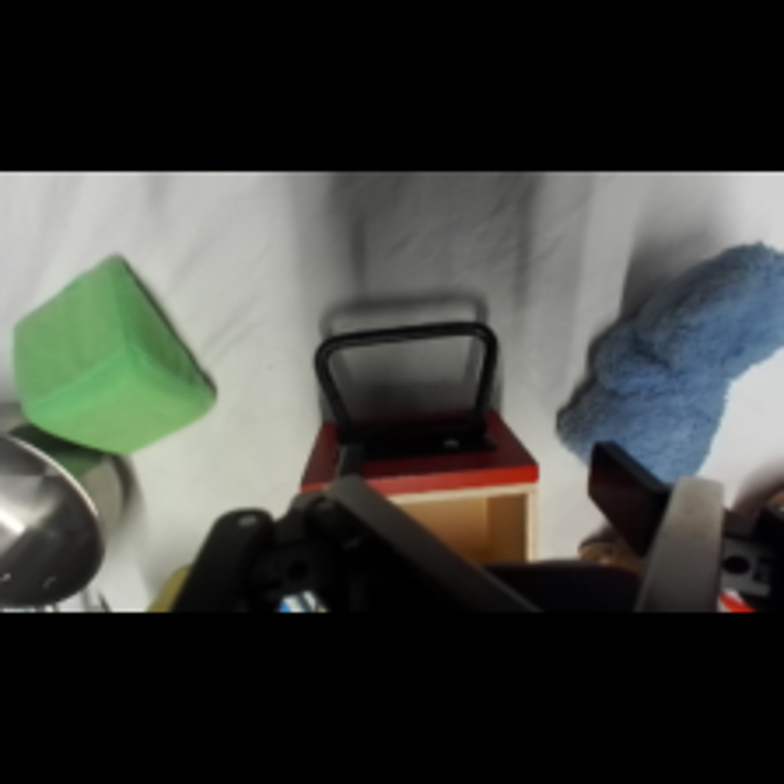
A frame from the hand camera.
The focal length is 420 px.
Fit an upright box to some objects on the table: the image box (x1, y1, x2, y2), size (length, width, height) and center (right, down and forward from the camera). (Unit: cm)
green foam block: [14, 259, 217, 455]; [10.0, 7.9, 4.8]; [-16.3, -1.3, 24.6] cm

